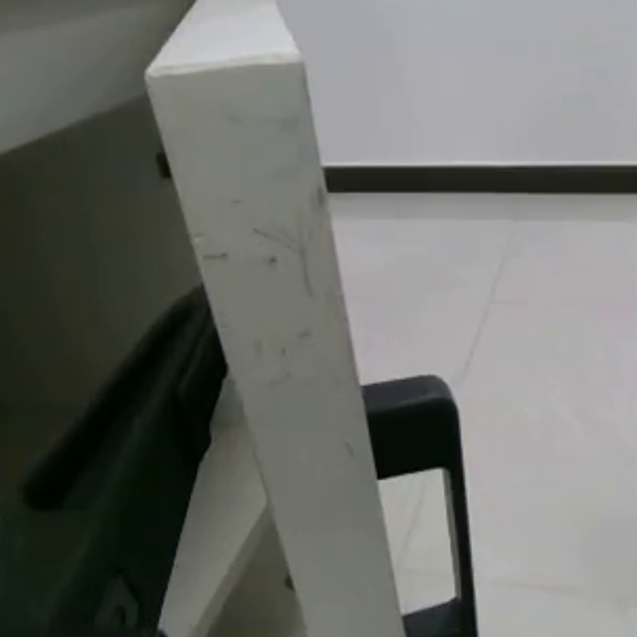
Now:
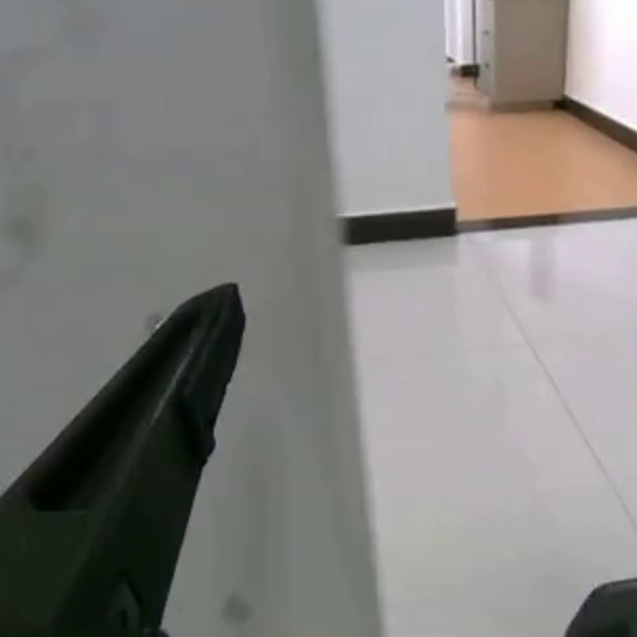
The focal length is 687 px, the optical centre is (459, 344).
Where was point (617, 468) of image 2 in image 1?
out of view
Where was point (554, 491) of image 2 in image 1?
out of view
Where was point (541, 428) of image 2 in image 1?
out of view
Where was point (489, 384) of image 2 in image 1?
out of view
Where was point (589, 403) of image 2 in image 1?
out of view
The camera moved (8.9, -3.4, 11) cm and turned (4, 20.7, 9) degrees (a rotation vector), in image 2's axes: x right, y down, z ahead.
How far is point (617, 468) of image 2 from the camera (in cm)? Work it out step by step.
Same point in image 1: out of view, so can't triangulate
Estimated depth ≈ 111.3 cm
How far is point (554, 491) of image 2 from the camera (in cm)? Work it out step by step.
Same point in image 1: out of view, so can't triangulate
Estimated depth ≈ 107.1 cm
